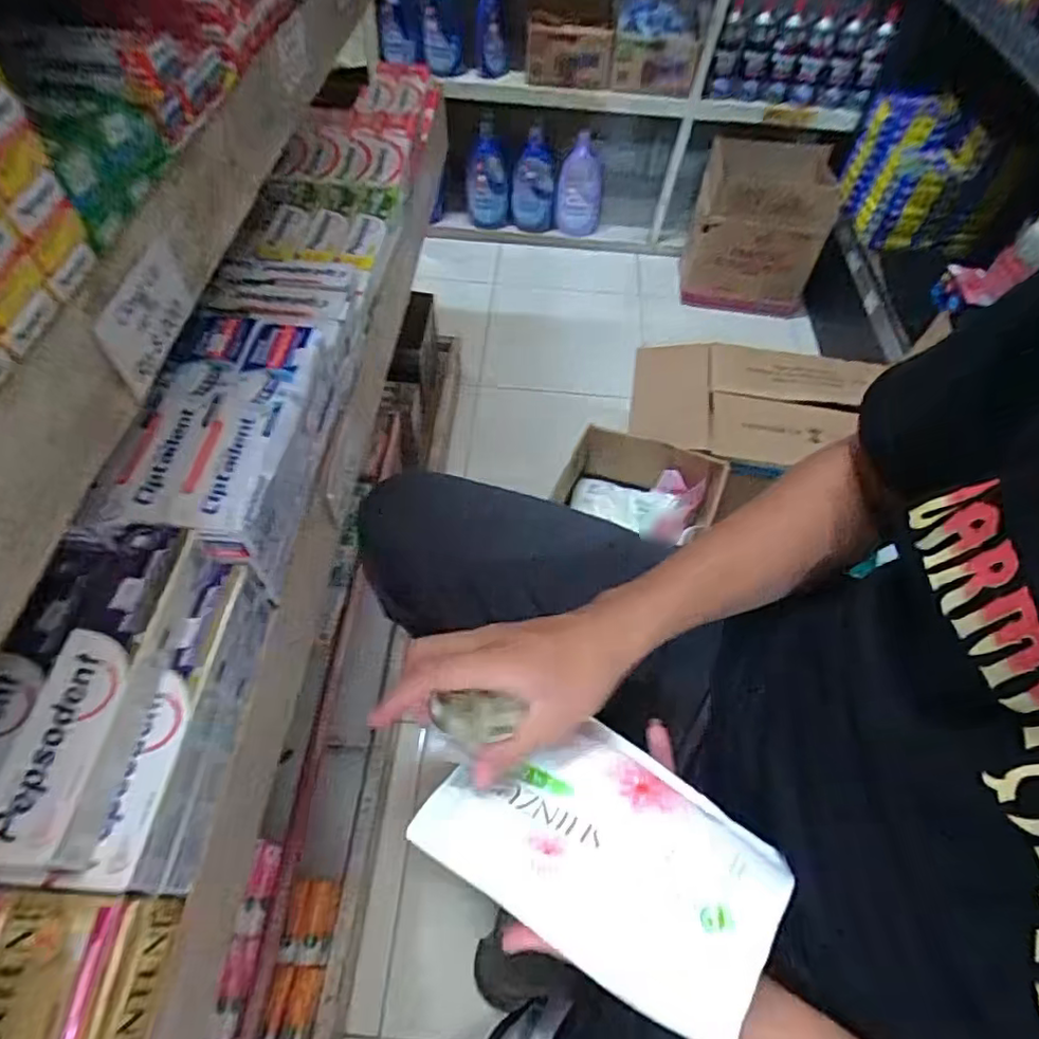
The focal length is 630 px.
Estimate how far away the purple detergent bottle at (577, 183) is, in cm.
171.4
